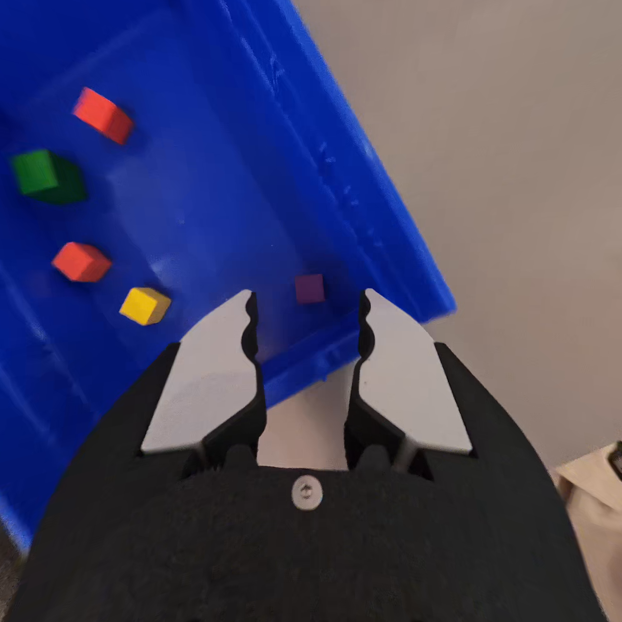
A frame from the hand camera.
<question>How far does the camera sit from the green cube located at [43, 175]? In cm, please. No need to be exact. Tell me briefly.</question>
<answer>17 cm or so.</answer>
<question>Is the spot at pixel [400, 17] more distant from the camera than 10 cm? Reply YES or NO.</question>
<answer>YES</answer>
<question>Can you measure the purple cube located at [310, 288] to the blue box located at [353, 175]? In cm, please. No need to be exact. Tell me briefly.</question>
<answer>My estimate is 8 cm.</answer>
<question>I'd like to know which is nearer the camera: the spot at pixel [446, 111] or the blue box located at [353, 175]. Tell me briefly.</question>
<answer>It's the blue box located at [353, 175].</answer>
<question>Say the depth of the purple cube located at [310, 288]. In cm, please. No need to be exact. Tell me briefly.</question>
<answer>Around 19 cm.</answer>
